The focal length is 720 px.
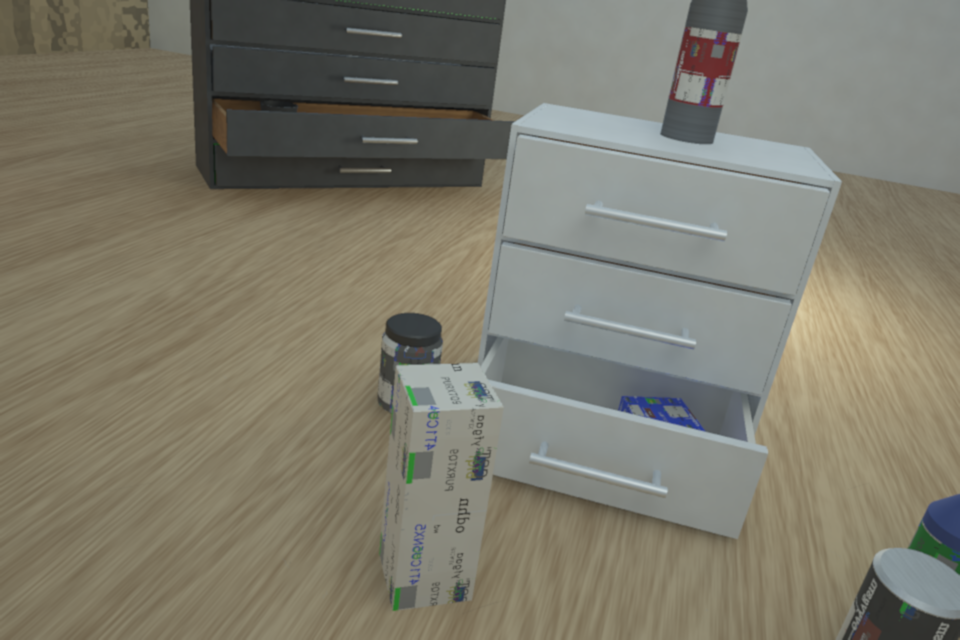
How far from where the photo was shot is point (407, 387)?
1.839 feet

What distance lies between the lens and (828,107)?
280.1cm

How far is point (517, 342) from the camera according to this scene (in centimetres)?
94.7

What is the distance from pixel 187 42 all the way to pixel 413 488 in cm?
356.9

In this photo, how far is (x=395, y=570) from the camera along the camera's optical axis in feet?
1.974

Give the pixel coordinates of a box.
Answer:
[437, 482]

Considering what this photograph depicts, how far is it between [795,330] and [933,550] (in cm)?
67.7

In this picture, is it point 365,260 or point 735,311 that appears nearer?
point 735,311

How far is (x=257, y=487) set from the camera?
2.419ft

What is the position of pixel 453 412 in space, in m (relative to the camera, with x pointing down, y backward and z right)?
(0.069, -0.542, -0.020)

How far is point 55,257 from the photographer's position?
118.3cm

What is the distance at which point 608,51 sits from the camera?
9.713 ft

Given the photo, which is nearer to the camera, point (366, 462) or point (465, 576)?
point (465, 576)

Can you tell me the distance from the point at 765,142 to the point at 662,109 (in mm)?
2250

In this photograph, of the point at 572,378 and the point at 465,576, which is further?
the point at 572,378

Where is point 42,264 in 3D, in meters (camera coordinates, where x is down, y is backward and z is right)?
(-0.089, -1.152, -0.699)

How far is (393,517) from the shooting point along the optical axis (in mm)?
607

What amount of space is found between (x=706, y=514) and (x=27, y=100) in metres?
2.326
